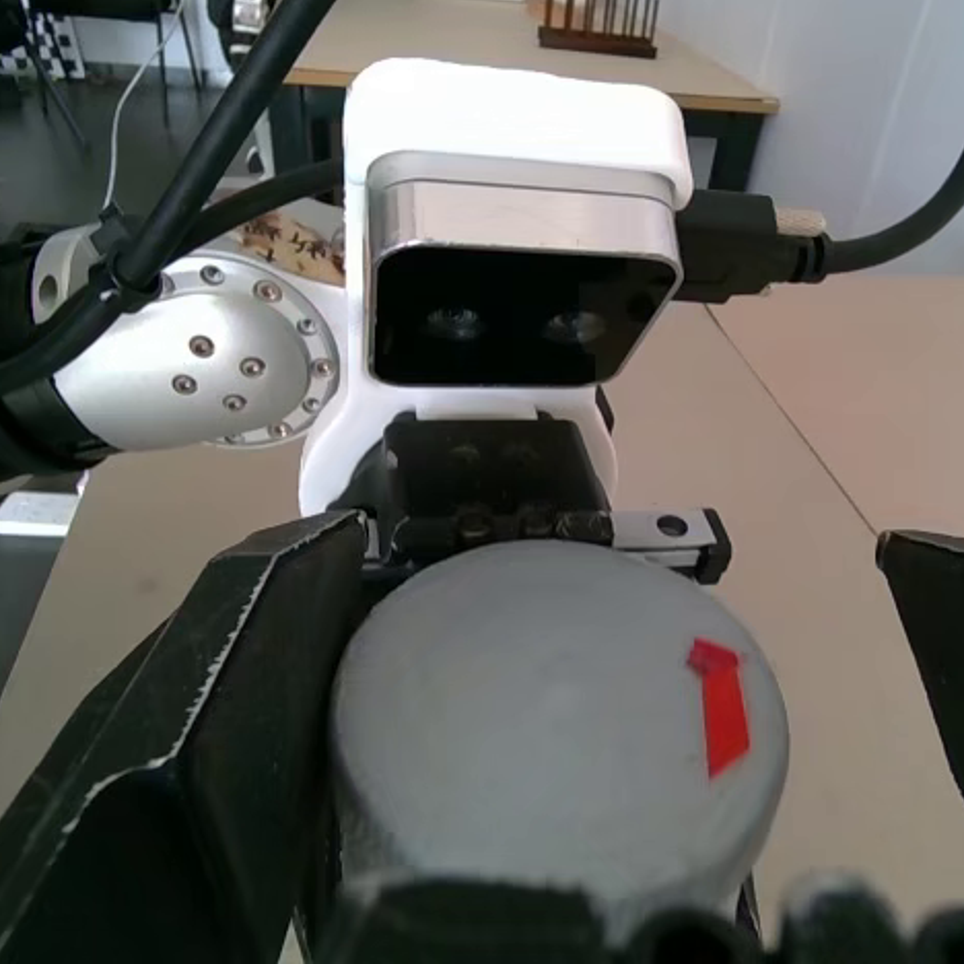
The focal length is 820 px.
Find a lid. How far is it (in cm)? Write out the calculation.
Position in the image: (557, 740)
Endpoints: (337, 686), (785, 779)
Span in the image = √((785 − 337)² + (779 − 686)²) = 458 px
Physical span ≈ 4.5 cm
Distance from the camera = focal length × physical span / span in the image = 820 × 4.5 / 458 = 8.1 cm
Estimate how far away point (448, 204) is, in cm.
9.9
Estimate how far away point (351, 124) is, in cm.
10.6
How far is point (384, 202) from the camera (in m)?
0.101
